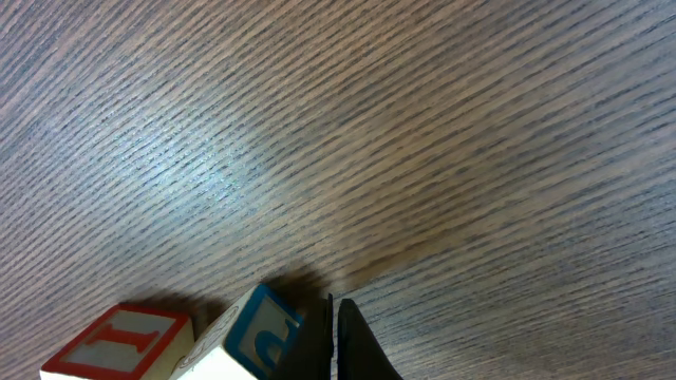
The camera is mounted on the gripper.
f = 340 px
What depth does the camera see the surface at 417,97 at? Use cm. Approx. 8.5 centimeters.
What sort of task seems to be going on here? Handling lettered toy blocks
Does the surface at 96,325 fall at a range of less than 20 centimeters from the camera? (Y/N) Y.
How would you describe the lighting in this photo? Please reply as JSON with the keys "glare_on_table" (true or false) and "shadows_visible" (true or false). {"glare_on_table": true, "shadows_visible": true}
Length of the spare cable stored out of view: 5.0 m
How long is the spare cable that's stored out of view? The spare cable is 5.0 m long.
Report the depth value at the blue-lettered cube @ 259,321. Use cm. Approx. 9.6 centimeters.
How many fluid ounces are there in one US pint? There are 16 US fluid ounces in one US pint.
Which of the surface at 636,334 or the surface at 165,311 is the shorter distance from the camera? The surface at 636,334.
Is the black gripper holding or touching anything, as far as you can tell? Possibly touching a block; unclear
